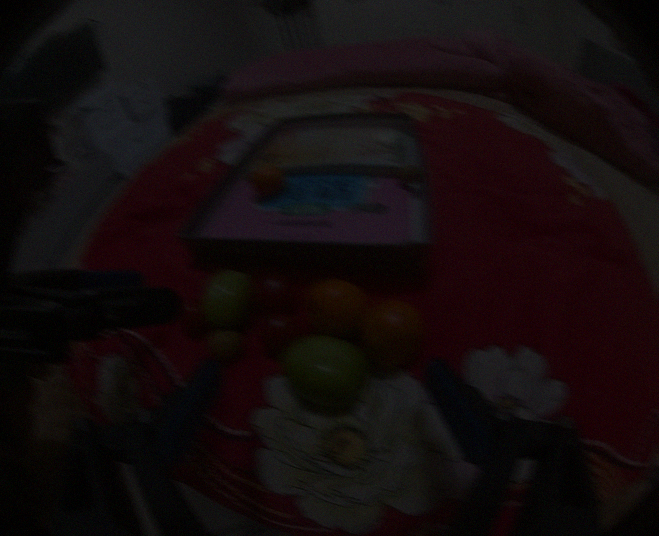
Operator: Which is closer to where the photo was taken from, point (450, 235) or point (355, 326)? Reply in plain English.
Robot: In the depth comparison of point (450, 235) and point (355, 326), the closer one is point (355, 326).
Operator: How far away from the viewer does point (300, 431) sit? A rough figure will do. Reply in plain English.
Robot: In camera coordinates, point (300, 431) has a depth of 135 millimetres.
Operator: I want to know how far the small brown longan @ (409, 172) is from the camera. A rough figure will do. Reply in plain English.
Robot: The range from the camera to the small brown longan @ (409, 172) is 249 millimetres.
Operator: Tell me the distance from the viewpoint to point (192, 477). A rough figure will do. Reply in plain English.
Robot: By my estimate, point (192, 477) is 126 millimetres from the camera.
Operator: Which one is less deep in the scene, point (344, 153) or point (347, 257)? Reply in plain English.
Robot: The nearer to the camera, of point (344, 153) and point (347, 257), is point (347, 257).
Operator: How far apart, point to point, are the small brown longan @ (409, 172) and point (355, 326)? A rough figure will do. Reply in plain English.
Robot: The real-world distance between the small brown longan @ (409, 172) and point (355, 326) is approximately 178 millimetres.
